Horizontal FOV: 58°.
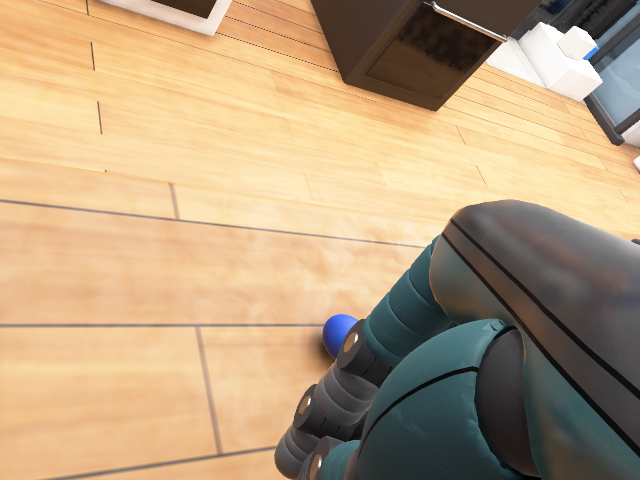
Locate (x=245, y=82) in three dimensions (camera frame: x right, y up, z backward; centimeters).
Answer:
(-27.7, 58.6, -216.4)

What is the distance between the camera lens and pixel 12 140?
4.829 feet

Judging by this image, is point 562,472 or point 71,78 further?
point 71,78

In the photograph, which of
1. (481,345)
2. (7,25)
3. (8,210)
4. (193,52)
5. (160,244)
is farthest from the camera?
(193,52)

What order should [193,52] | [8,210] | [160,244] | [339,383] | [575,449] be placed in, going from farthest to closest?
[193,52] > [160,244] > [8,210] > [339,383] > [575,449]

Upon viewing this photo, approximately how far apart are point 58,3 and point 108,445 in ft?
6.103

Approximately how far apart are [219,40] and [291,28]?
18.79 inches

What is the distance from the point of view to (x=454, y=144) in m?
2.824

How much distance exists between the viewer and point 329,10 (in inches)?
105.76

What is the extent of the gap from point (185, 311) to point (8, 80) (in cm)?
142.4

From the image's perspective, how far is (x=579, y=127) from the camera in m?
4.027

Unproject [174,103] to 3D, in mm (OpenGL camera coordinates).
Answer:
(-471, 442, -1884)

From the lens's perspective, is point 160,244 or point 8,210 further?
point 160,244

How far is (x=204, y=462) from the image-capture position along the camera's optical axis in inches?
15.55

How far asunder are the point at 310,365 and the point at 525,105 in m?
3.579

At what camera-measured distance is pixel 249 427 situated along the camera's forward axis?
1.404ft

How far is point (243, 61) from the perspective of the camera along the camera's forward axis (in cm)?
223.4

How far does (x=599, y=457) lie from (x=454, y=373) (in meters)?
0.029

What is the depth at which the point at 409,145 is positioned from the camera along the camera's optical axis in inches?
101.38

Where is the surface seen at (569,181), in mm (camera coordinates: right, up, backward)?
(1445, 339, -3368)

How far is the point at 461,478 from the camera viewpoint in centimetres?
9.0

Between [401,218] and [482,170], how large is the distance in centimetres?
227.4

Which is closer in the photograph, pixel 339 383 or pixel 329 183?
pixel 339 383
